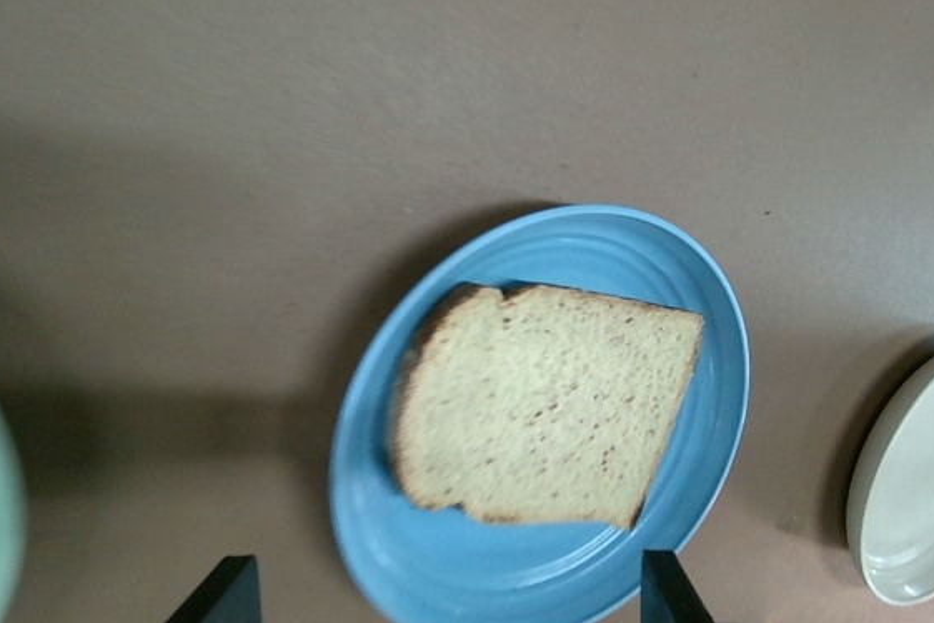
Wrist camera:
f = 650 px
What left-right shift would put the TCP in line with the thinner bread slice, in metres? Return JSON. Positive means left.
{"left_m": -0.029}
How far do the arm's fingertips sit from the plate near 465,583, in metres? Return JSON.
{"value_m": 0.130}
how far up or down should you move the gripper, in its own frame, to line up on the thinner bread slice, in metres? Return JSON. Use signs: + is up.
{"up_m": 0.021}
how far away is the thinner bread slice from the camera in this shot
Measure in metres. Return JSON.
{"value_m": 0.268}
